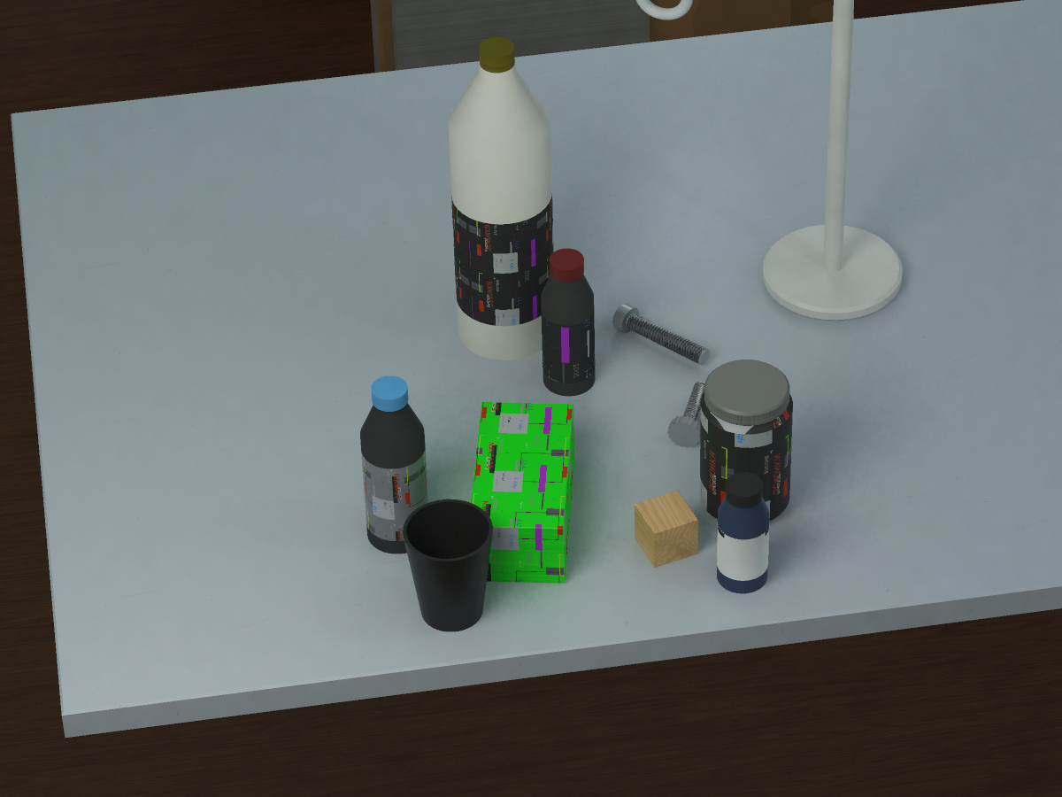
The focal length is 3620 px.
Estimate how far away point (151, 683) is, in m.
2.94
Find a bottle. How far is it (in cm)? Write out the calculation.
Location: (392, 464)
Endpoints: (362, 466), (425, 462)
Size in the image = sqrt((425 - 362)^2 + (466 - 462)^2) = 63 px
Real size ≈ 5.3 cm
Distance from the camera = focal length * real size / size in the image = 3620 * 5.3 / 63 = 304.5 cm
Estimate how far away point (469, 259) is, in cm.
316.9
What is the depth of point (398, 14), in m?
4.52
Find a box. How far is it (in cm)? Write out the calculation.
Location: (526, 488)
Endpoints: (472, 491), (571, 493)
Size in the image = sqrt((571 - 472)^2 + (493 - 491)^2) = 99 px
Real size ≈ 8.2 cm
Distance from the camera = focal length * real size / size in the image = 3620 * 8.2 / 99 = 299.8 cm
